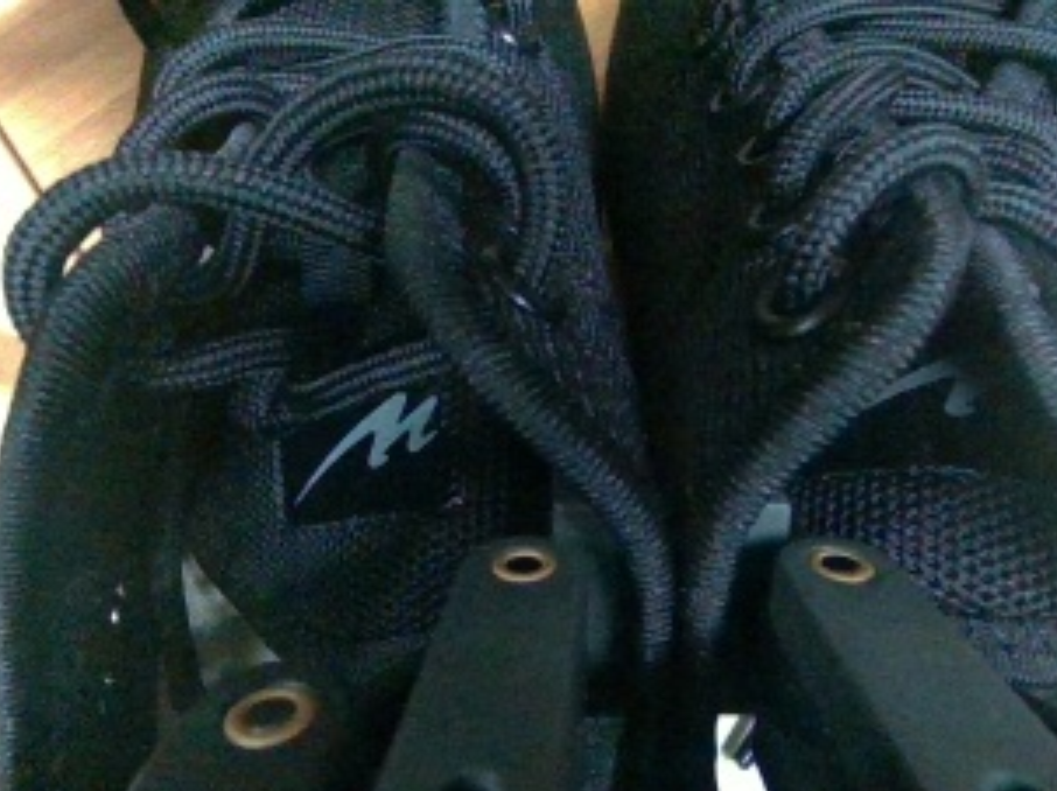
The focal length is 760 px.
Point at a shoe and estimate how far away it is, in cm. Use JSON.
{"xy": [323, 407], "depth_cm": 9.1}
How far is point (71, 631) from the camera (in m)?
0.084
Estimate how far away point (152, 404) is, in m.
0.089
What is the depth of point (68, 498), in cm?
8.3
